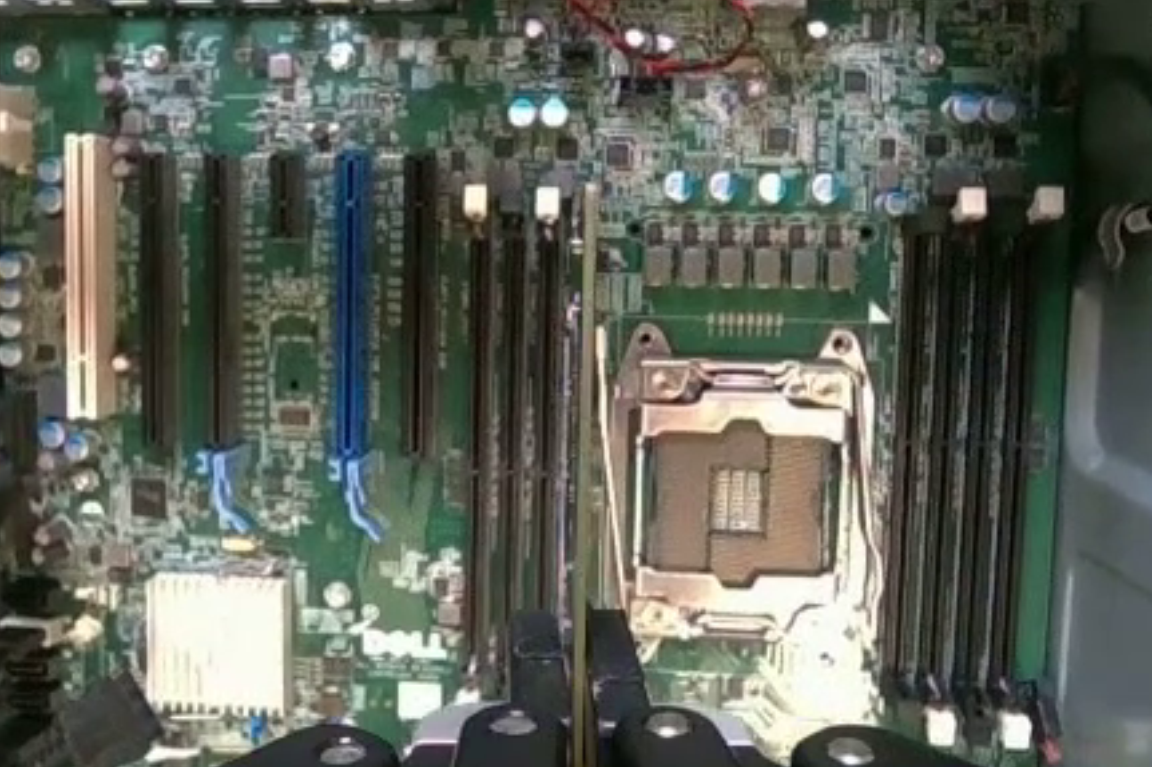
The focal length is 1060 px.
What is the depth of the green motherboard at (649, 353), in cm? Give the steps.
Physical size ≈ 30.8 cm
Edges: (41, 421), (1064, 307)
Size in pixels = √((1064 − 41)² + (421 − 307)²) = 1029 px
Distance = focal length × physical size / size in pixels = 1060 × 30.8 / 1029 = 31.7 cm
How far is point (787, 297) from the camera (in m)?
0.307
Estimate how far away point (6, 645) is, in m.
0.321
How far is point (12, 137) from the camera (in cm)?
31.4
